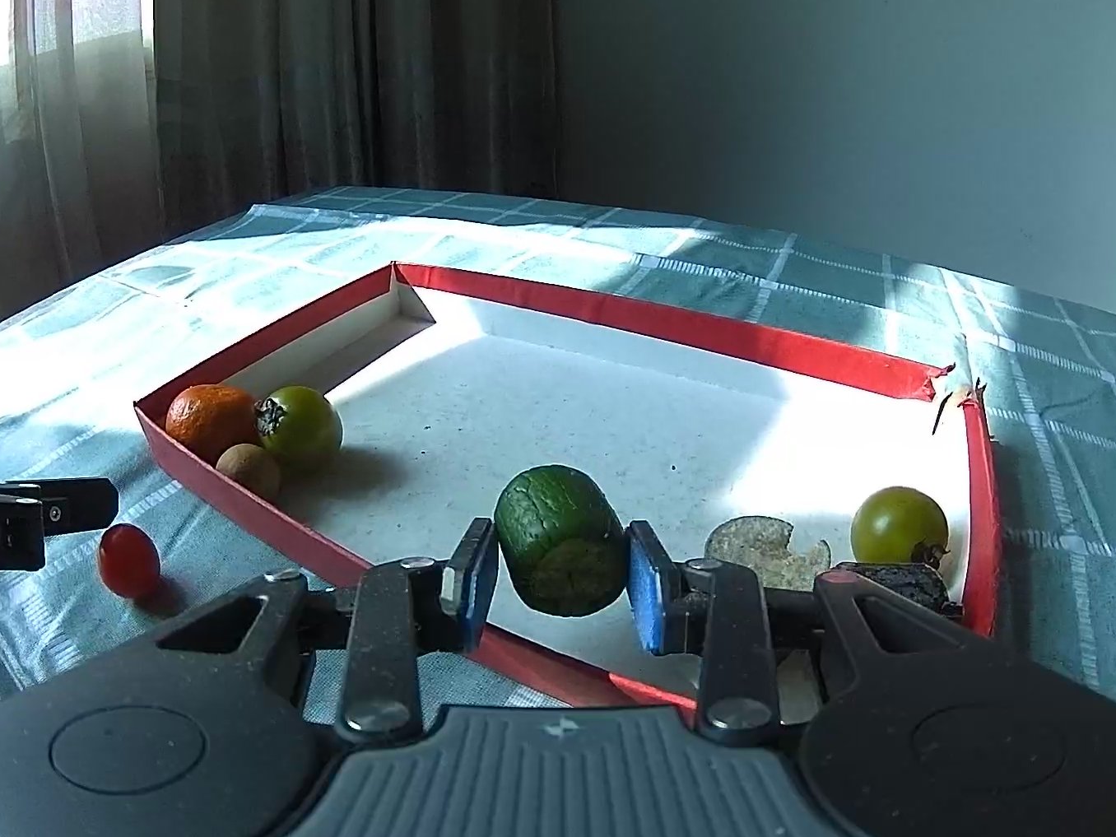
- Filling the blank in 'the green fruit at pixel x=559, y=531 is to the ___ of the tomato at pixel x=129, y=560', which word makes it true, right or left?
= right
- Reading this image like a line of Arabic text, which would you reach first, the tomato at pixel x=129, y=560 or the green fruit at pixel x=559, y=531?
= the green fruit
